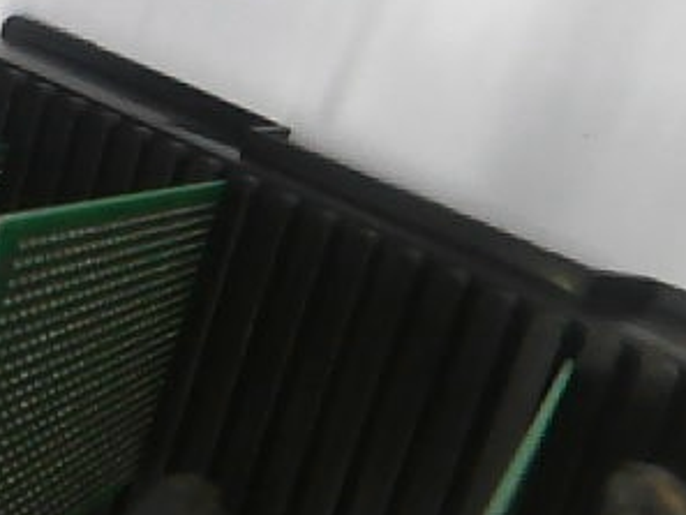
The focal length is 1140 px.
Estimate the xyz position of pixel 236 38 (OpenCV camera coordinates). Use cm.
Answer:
(-2.4, -4.9, 25.8)

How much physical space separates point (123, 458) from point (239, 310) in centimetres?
3.4

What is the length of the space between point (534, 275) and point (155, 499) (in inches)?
3.74

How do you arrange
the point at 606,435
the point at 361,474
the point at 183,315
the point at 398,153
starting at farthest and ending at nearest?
the point at 398,153
the point at 183,315
the point at 361,474
the point at 606,435

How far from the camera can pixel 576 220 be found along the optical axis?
8.35 inches

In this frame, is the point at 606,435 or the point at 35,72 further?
the point at 35,72

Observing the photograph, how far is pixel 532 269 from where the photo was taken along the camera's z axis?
0.19 metres

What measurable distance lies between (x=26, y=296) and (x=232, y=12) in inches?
4.91

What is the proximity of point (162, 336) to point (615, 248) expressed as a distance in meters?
0.08

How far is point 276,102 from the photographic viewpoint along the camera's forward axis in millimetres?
251

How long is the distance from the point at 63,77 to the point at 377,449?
0.369ft

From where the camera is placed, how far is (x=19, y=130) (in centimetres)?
23.8

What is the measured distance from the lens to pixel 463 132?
22.7 centimetres

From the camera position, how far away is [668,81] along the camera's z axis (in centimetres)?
20.6

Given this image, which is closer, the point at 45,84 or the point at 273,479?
the point at 273,479

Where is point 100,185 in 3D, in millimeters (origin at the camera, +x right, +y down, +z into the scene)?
(-47, -14, 227)

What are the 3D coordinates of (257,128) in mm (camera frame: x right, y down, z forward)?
(-17, -26, 232)

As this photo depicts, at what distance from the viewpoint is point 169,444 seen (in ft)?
0.69

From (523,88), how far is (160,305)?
0.08 m

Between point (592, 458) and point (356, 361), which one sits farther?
point (356, 361)

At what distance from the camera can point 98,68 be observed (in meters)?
0.27

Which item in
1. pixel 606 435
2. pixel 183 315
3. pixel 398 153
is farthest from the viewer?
pixel 398 153

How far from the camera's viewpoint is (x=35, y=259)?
15.0 cm
